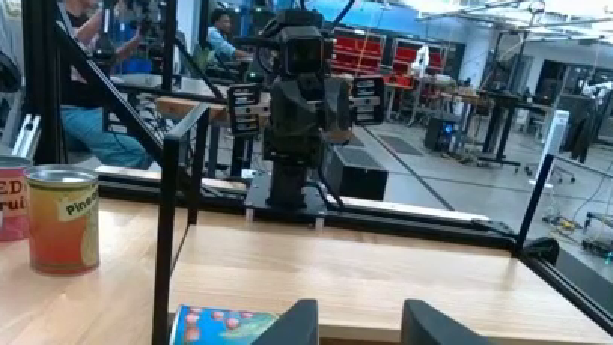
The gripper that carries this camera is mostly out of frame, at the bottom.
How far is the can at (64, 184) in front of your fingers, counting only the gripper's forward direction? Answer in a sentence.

In the gripper's forward direction, the gap from the tips to the can at (64, 184) measures 13.9 inches.

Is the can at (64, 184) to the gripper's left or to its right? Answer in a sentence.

To bring the tool in line with the can at (64, 184), nudge it left.

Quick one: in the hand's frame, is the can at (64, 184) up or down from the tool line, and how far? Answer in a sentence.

The TCP, moving up or down in the tool frame to center on the can at (64, 184), needs to go 2.0 inches down.

